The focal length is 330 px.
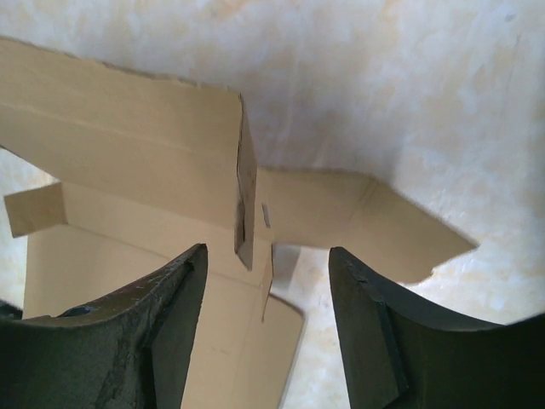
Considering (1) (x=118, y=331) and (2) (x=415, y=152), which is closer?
(1) (x=118, y=331)

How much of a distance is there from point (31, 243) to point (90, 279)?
102 mm

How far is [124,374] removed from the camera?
6.6cm

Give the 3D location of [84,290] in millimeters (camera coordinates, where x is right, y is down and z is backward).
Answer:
(-250, 110, -440)

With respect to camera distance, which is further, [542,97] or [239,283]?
[239,283]

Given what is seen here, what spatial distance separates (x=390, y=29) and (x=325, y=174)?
14.2 centimetres

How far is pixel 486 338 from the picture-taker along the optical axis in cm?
4.4

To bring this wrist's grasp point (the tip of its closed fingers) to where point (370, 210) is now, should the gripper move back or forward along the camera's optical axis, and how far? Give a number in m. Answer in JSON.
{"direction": "forward", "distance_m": 0.166}

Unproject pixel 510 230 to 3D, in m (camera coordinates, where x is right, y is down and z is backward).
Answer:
(0.216, 0.021, -0.299)

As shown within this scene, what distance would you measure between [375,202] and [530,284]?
159mm

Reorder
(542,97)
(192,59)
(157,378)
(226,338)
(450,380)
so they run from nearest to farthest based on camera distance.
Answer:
(450,380) < (157,378) < (542,97) < (192,59) < (226,338)

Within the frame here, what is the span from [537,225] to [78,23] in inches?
20.47

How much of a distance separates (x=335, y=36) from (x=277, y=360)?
35.0 centimetres

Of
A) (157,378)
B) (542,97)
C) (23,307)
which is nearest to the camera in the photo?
(157,378)

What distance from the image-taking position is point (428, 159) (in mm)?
307

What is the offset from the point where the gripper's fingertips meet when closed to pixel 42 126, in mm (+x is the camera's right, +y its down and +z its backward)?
(-155, -76, -78)

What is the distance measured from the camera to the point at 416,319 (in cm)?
6.6

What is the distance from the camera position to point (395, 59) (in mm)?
301

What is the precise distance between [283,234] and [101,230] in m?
0.232

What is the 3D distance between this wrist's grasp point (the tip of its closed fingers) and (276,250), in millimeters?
215

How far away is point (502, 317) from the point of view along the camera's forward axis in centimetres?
31.3

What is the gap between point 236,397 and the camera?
40.8 cm

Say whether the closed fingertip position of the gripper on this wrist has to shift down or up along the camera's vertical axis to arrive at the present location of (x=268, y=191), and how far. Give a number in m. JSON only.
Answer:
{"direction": "up", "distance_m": 0.036}

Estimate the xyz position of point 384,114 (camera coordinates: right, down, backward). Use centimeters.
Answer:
(10.5, -8.7, -31.1)

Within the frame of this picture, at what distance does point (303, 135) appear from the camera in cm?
33.4

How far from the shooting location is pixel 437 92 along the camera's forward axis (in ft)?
0.972

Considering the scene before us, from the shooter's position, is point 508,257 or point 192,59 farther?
point 192,59
